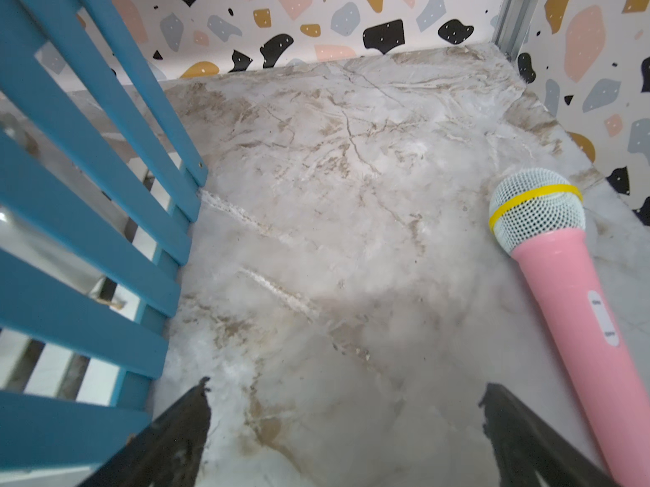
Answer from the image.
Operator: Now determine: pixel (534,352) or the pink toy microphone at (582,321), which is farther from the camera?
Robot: Pixel (534,352).
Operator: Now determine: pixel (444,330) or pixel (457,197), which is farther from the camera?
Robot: Pixel (457,197).
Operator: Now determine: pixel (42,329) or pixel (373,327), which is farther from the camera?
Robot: Pixel (373,327).
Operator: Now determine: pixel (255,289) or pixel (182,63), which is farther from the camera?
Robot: Pixel (182,63).
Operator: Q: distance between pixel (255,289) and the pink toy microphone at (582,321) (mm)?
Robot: 191 mm.
